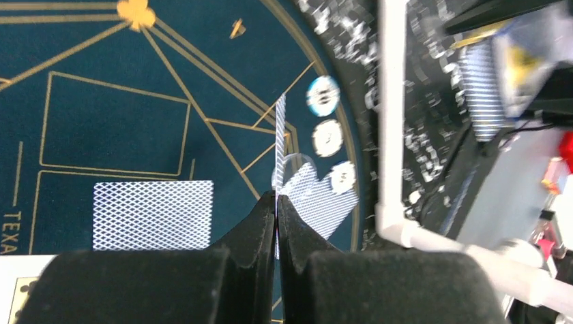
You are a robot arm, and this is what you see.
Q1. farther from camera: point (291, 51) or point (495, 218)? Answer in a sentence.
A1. Point (495, 218) is farther.

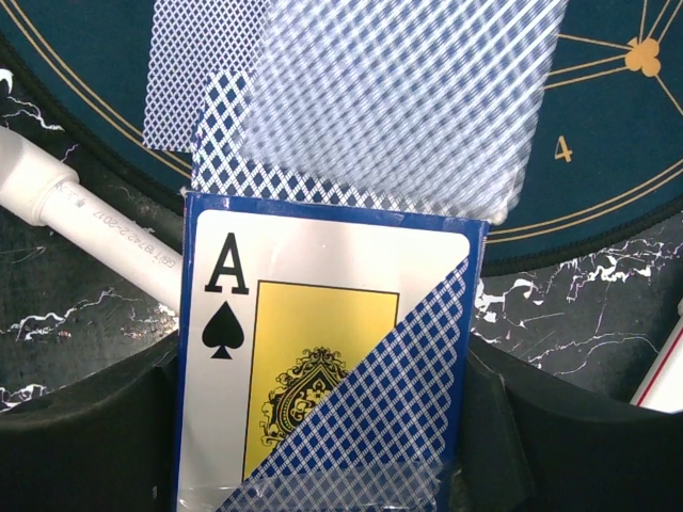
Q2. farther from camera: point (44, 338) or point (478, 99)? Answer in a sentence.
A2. Point (44, 338) is farther.

